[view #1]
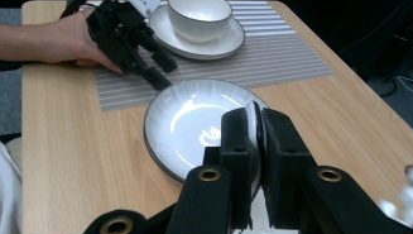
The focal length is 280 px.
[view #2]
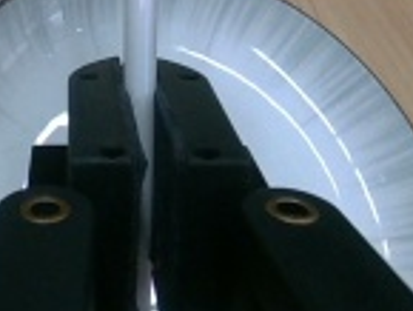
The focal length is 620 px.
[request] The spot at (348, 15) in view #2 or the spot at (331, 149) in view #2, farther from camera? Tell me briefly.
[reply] The spot at (348, 15) in view #2, by depth.
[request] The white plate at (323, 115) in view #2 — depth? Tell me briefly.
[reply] Depth: 10.0 inches.
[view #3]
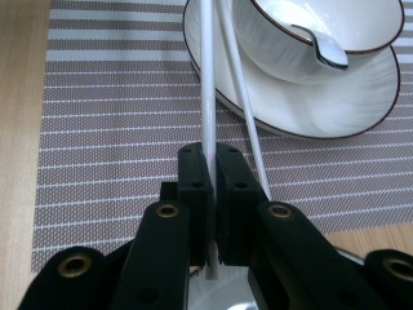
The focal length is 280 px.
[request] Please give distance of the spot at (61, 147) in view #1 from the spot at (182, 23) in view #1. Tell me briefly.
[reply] Around 10.5 inches, point to point.
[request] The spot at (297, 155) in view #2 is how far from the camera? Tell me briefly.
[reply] About 9.8 inches from the camera.
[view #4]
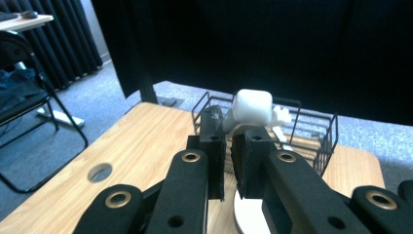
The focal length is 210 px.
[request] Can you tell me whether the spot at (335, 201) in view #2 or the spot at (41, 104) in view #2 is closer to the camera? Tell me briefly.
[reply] That would be the spot at (41, 104) in view #2.
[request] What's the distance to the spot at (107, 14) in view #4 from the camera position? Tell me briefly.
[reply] Depth: 47.1 inches.
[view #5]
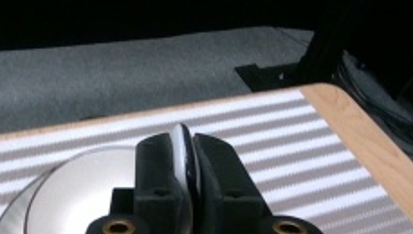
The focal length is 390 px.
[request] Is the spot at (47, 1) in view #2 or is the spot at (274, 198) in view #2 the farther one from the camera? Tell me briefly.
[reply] The spot at (47, 1) in view #2, I'd say.
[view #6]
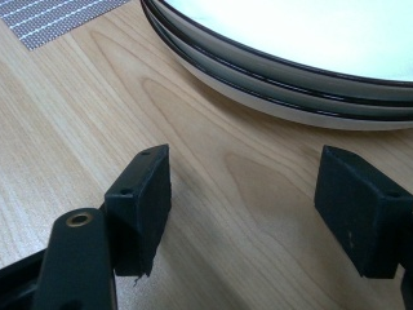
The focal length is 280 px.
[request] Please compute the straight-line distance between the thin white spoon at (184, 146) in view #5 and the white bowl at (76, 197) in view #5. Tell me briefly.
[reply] roughly 6.9 inches
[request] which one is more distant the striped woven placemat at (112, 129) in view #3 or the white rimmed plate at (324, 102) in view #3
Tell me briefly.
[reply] I'd go with the white rimmed plate.
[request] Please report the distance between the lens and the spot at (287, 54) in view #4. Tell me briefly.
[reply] 44.1 inches or so.
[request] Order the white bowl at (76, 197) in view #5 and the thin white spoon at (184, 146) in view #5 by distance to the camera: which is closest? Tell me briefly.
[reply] The closer one is the thin white spoon.
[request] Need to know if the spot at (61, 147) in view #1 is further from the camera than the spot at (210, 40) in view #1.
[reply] no
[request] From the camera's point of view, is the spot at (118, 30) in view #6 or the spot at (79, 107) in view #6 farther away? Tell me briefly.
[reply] It's the spot at (118, 30) in view #6.
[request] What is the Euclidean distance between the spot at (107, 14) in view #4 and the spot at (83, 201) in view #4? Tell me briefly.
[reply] approx 45.2 inches
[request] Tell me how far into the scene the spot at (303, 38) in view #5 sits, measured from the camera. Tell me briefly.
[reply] Estimated at 68.0 inches.
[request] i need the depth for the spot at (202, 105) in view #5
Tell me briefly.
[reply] Its depth is about 16.7 inches.
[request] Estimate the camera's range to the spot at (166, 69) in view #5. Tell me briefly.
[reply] Roughly 58.9 inches.
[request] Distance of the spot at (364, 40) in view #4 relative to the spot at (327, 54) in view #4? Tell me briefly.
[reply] About 5.9 inches.
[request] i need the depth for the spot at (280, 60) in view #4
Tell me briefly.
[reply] 45.3 inches, roughly.
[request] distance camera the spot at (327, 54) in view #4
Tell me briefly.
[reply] Approximately 40.9 inches.
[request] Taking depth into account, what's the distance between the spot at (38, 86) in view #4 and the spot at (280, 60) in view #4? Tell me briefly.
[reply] I'd say 52.1 inches.
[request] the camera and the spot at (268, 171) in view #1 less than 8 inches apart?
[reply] yes
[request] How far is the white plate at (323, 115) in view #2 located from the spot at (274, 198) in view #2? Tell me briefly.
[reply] It's about 7.1 inches.
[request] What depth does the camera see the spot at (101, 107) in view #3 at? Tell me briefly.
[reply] Close to 7.8 inches.
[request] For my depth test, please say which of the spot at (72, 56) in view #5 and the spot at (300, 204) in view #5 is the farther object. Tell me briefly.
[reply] The spot at (72, 56) in view #5 is farther.
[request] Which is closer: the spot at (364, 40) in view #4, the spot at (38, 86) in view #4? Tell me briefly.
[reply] the spot at (364, 40) in view #4
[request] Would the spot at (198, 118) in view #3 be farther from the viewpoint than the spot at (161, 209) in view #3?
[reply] yes
